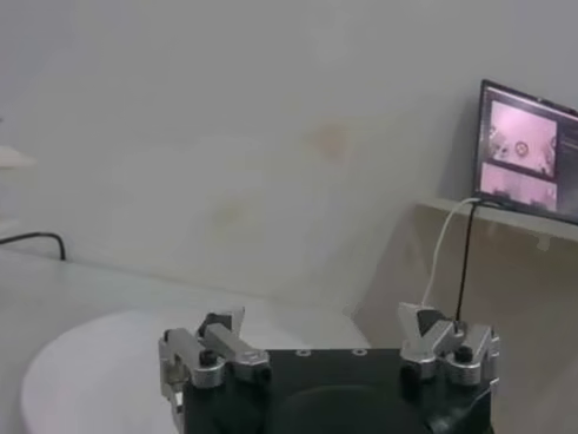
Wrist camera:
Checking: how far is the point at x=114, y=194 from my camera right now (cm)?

70.1 centimeters

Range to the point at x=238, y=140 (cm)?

72.6 centimeters

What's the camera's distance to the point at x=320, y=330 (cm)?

66.1 centimeters

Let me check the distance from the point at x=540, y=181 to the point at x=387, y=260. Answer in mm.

339 millimeters

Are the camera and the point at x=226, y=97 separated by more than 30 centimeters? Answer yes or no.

yes

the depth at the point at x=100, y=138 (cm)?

69.1 centimeters

